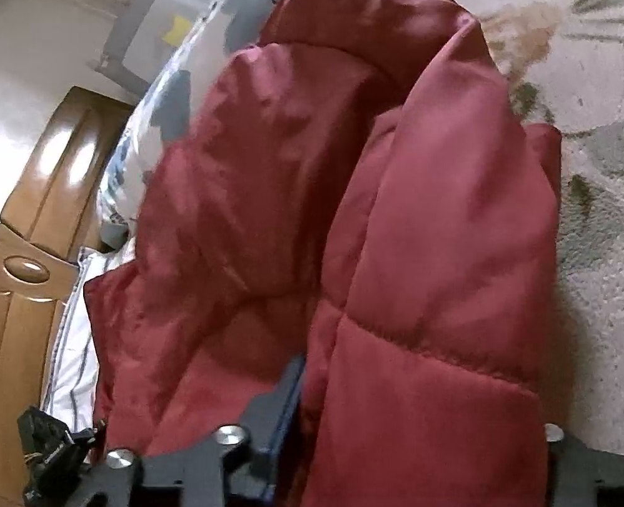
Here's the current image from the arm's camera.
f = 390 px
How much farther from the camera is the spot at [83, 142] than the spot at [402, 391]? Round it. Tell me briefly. Just about 133 centimeters.
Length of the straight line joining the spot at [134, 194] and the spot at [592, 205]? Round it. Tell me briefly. Around 111 centimeters, point to point.
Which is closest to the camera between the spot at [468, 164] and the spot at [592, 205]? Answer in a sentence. It looks like the spot at [468, 164] is nearer.
